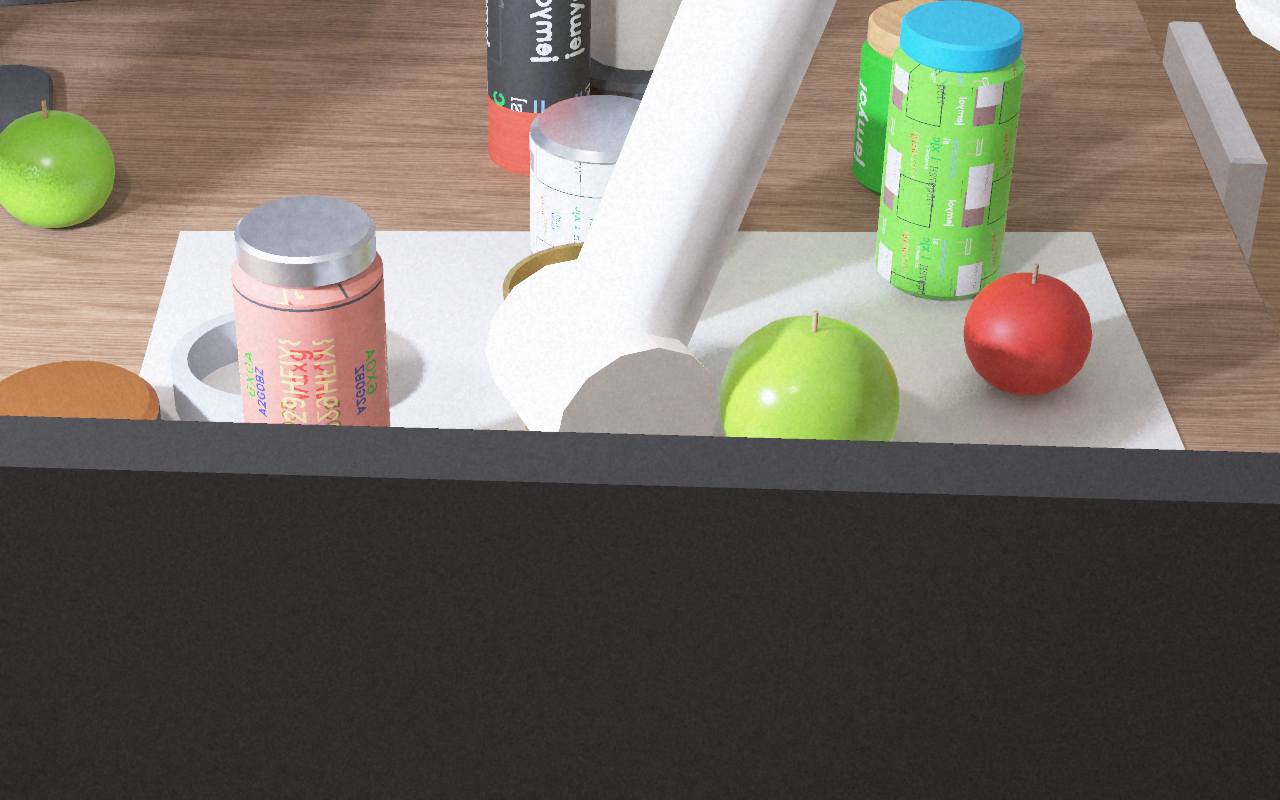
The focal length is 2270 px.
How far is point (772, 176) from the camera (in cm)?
133.3
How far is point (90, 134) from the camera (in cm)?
124.0
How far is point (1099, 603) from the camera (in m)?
0.502
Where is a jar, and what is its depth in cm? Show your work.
Location: (949, 149)
Edges: (885, 143), (1013, 157)
Apparent span = √((1013 - 885)² + (157 - 143)²) = 129 px
Actual span ≈ 6.6 cm
Depth = focal length · actual span / apparent span = 2270 · 6.6 / 129 = 116.1 cm
